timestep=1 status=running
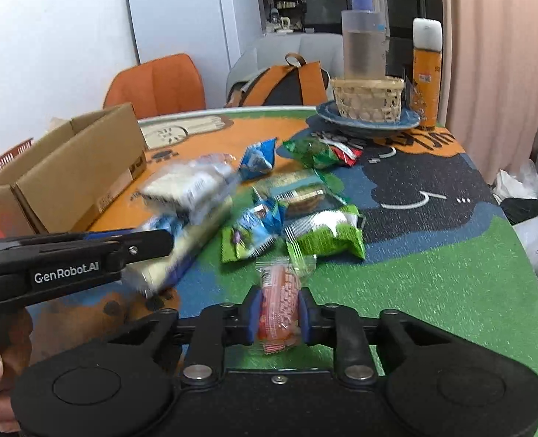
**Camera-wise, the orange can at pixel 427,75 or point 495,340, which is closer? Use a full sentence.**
Of the orange can at pixel 427,75 and point 495,340, the shallower in depth is point 495,340.

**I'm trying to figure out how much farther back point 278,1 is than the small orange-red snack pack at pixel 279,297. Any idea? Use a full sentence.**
Subtracting the depth of the small orange-red snack pack at pixel 279,297 from that of point 278,1 gives 2240 millimetres.

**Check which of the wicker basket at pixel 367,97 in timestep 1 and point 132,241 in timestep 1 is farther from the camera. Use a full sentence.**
Between the wicker basket at pixel 367,97 in timestep 1 and point 132,241 in timestep 1, the object deeper in the scene is the wicker basket at pixel 367,97 in timestep 1.

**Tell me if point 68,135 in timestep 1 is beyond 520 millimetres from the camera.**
No

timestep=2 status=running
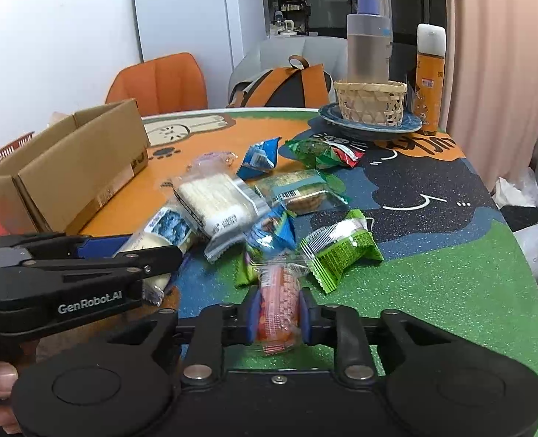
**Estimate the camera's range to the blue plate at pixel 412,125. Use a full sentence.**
Relative to the camera, the blue plate at pixel 412,125 sits at a depth of 346 millimetres.

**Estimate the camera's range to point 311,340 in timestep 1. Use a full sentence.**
The distance from the camera to point 311,340 in timestep 1 is 94 millimetres.

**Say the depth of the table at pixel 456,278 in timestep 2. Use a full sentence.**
The estimated depth of the table at pixel 456,278 in timestep 2 from the camera is 168 millimetres.

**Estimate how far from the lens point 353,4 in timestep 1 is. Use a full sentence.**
Along the camera's viewing axis, point 353,4 in timestep 1 is 289 millimetres out.

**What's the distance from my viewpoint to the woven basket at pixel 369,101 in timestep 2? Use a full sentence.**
The woven basket at pixel 369,101 in timestep 2 lies at roughly 336 millimetres from the camera.

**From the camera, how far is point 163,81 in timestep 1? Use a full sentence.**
From the lens, point 163,81 in timestep 1 is about 1052 millimetres away.

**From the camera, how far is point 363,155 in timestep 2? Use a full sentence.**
The camera depth at point 363,155 in timestep 2 is 330 millimetres.

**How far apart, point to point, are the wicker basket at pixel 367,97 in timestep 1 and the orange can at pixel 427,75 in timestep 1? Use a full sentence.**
The straight-line distance between the wicker basket at pixel 367,97 in timestep 1 and the orange can at pixel 427,75 in timestep 1 is 126 millimetres.

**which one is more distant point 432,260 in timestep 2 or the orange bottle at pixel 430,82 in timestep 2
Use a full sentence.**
Between point 432,260 in timestep 2 and the orange bottle at pixel 430,82 in timestep 2, the object deeper in the scene is the orange bottle at pixel 430,82 in timestep 2.

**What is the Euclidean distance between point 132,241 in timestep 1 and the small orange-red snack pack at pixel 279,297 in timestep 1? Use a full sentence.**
As the crow flies, point 132,241 in timestep 1 to the small orange-red snack pack at pixel 279,297 in timestep 1 is 83 millimetres.

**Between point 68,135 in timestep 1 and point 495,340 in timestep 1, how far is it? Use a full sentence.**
A string stretched from point 495,340 in timestep 1 to point 68,135 in timestep 1 would measure 578 millimetres.

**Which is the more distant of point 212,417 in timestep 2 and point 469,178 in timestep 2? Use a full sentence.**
Ranking point 212,417 in timestep 2 and point 469,178 in timestep 2 by depth, the farther comes out as point 469,178 in timestep 2.

